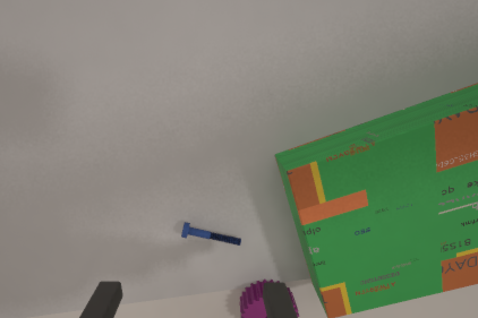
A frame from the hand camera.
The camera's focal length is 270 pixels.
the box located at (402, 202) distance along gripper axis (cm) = 2.0
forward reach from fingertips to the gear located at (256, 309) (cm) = 4.2
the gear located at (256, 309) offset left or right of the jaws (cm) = right by 4.5
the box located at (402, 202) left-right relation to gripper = right
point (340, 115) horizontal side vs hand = right
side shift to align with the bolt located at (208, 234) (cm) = right by 0.8
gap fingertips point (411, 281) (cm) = 14.0
